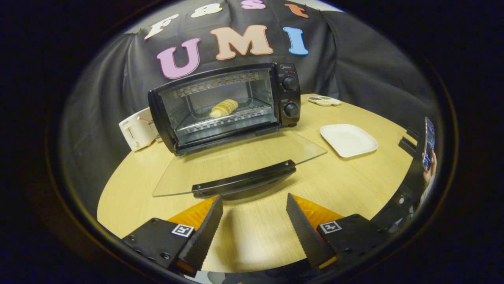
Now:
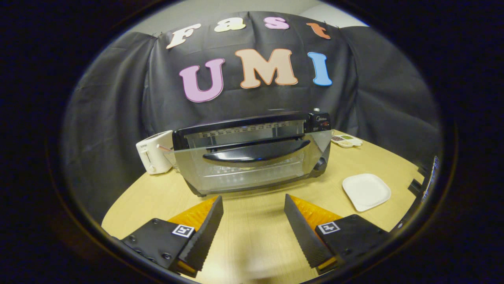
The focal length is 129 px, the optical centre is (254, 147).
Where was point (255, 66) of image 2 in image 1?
[230, 40]
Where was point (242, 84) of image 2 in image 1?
[218, 56]
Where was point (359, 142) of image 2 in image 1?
[338, 102]
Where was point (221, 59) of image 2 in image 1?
[197, 38]
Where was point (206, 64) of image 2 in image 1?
[182, 44]
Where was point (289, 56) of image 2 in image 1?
[265, 30]
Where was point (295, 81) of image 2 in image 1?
[270, 51]
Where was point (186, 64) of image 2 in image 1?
[163, 48]
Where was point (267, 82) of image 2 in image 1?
[243, 52]
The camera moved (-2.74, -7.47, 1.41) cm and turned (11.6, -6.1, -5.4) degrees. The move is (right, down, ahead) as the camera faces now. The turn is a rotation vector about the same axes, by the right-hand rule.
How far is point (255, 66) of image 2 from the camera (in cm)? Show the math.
In image 1: (230, 40)
Lens distortion: too large to triangulate
Depth ≈ 61.4 cm
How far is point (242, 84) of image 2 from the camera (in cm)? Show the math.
In image 1: (218, 56)
Lens distortion: too large to triangulate
Depth ≈ 65.5 cm
